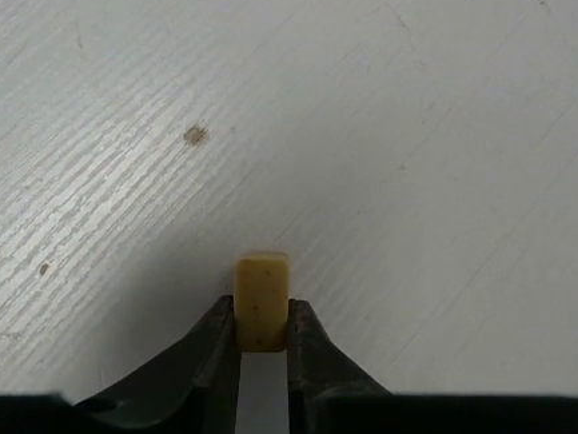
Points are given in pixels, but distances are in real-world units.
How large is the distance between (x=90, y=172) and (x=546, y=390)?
0.164 m

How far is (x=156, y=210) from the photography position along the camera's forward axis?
5.79 inches

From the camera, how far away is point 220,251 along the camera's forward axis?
5.95 inches

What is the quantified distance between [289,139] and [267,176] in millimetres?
13

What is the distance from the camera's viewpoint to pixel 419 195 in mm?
168

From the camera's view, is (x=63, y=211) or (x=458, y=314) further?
(x=458, y=314)

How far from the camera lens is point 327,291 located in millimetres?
159

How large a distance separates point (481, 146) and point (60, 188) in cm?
13.0

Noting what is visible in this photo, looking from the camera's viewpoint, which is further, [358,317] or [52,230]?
[358,317]

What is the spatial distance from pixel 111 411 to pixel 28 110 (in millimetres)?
101

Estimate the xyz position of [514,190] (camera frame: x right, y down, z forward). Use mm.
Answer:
(76, -9, 178)

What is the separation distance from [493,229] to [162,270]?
10.8 centimetres

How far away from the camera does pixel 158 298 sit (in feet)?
0.478

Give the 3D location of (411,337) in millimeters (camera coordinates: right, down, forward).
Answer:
(39, 38, 165)

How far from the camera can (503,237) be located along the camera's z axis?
17.6 cm

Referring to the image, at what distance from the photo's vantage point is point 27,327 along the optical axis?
0.448ft

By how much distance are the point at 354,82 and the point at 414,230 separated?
0.050 m

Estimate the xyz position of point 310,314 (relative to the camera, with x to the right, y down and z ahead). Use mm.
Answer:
(5, 24, 127)

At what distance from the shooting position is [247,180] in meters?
0.154

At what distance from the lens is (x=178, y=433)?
2.38 inches

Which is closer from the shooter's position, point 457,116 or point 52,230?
point 52,230
